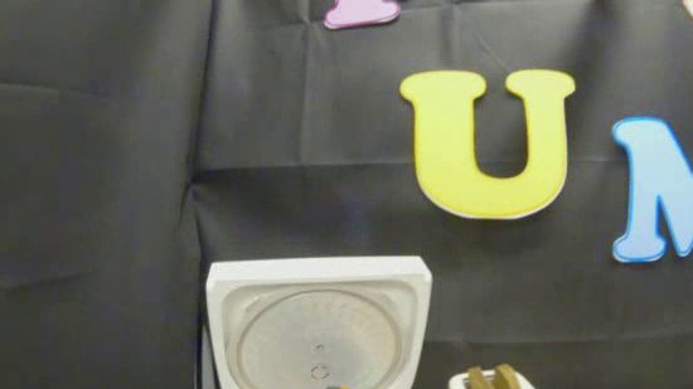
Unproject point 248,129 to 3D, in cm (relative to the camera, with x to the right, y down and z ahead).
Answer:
(-23.7, -18.5, 95.4)

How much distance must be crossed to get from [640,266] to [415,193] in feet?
1.632

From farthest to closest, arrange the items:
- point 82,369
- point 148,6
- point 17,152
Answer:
point 148,6 > point 82,369 > point 17,152

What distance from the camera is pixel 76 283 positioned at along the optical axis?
63.1cm

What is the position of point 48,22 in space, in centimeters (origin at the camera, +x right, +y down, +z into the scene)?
(-59.5, -41.7, 58.1)

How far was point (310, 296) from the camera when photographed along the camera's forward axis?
1.420 ft

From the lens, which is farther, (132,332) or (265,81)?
(265,81)

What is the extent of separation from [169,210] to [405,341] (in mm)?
667

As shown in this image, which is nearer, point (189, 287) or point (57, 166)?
point (57, 166)

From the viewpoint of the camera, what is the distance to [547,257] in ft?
2.292

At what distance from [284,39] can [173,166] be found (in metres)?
0.466

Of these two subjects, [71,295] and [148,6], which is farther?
[148,6]

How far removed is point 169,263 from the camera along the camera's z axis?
861 mm

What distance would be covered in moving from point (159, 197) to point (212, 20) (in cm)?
65.0

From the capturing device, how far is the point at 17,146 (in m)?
0.541

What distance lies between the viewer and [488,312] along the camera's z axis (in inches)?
28.72

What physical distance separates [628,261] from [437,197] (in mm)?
418

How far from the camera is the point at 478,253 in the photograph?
74.8cm

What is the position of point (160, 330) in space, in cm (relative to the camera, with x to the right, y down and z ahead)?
(-42.5, 35.2, 80.3)

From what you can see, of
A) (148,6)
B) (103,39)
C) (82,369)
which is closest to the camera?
(82,369)

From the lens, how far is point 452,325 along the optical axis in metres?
0.751

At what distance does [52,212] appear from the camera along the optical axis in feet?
1.980

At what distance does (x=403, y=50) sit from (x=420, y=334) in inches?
26.82
